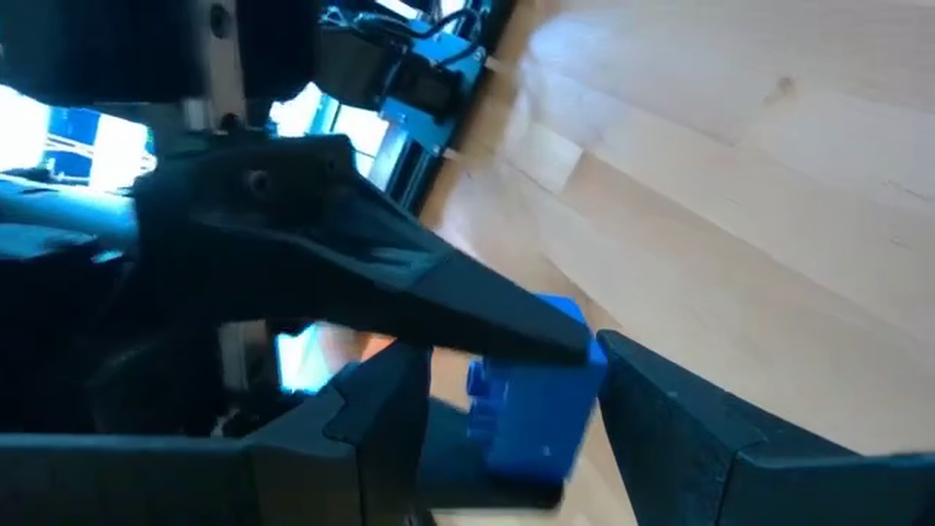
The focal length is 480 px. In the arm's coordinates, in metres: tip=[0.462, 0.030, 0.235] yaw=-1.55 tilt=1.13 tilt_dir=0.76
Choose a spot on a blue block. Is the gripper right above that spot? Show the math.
Blue block: pixel (533, 402)
Going straight down, the gripper lands at: (877, 405)
Error right in the picture ≈ 0.002 m
Error up in the picture ≈ -0.012 m
Picture right, in the arm's axes = (cos(yaw), sin(yaw)) = (cos(-1.55), sin(-1.55)) = (0.021, -1.000)
Picture up, in the arm's axes = (-sin(yaw), cos(yaw)) = (1.000, 0.021)
Move = error right * picture right + error up * picture up = 0.002 * (0.021, -1.000) + (-0.012) * (1.000, 0.021) = (-0.012, -0.002) m
New position = tip + move = (0.462, 0.030) + (-0.012, -0.002) = (0.450, 0.028) m
Length of the move = sqrt((-0.012)^2 + (-0.002)^2) = 0.012 m
Lined up (within 0.02 m)? 0.012 < 0.02, so yes
